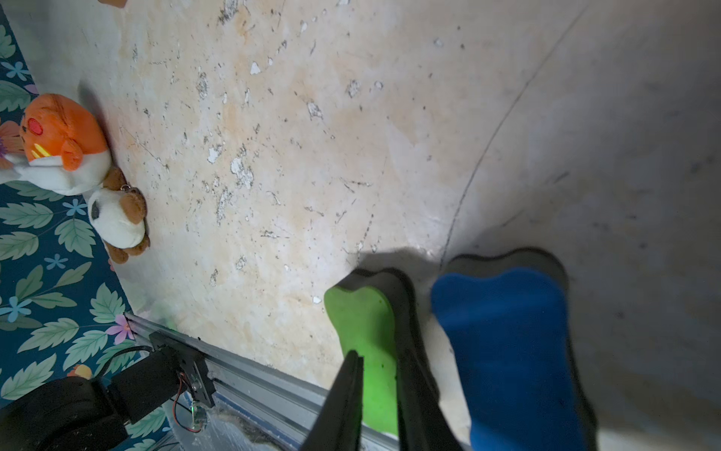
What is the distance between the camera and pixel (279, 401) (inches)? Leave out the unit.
8.6
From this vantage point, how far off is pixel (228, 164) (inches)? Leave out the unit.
6.5
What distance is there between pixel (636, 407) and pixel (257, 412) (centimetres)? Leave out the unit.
29.7
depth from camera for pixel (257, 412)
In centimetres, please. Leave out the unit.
25.6
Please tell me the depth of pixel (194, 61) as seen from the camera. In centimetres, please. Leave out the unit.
15.6
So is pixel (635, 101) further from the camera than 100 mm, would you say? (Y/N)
N.
